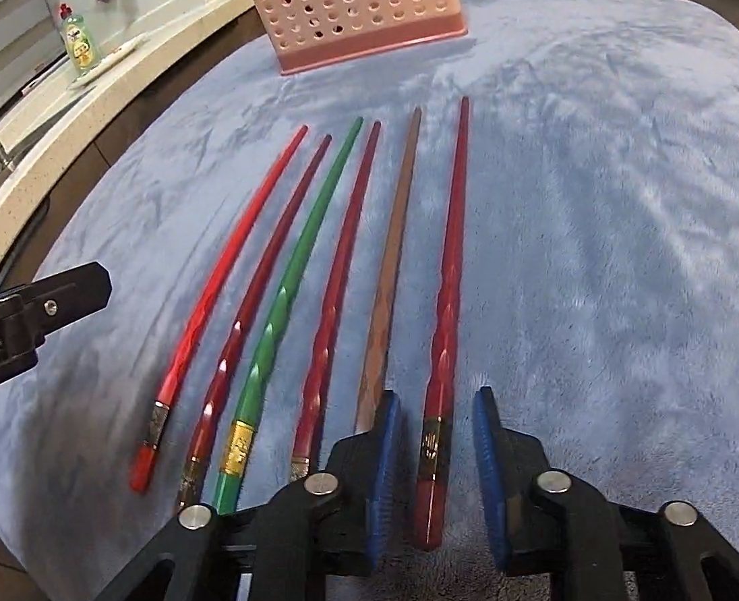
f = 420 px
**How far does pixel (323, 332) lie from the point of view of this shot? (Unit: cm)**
~15.5 cm.

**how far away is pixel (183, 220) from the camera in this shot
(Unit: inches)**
~9.9 in.

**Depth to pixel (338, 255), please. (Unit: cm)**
~17.9 cm.

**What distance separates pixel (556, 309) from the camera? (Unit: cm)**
~13.3 cm.

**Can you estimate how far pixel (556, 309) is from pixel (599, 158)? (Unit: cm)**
~9.2 cm.

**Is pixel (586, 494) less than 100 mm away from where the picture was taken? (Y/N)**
Y.

